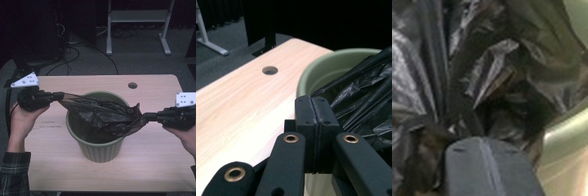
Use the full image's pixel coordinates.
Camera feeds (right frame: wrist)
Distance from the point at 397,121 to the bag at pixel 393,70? 1.2 in
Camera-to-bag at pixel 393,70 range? 6.0 in
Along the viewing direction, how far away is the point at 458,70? 6.1 in
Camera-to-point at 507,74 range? 6.4 in
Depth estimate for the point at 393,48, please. 6.3 in
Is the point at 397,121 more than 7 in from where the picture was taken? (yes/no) no
